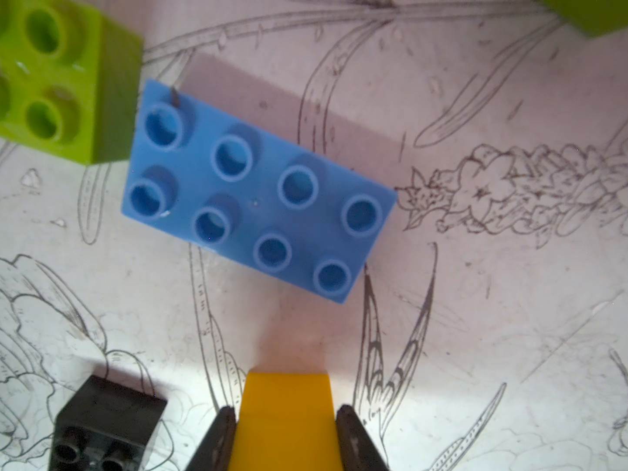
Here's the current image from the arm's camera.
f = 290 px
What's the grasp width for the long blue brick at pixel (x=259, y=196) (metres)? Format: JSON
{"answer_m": 0.031}
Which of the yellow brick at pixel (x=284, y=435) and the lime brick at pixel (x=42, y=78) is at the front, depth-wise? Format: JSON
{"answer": "lime brick"}
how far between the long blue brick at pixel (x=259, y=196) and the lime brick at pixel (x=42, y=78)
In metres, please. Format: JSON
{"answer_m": 0.053}
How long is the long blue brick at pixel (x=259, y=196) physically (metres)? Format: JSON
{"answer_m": 0.063}
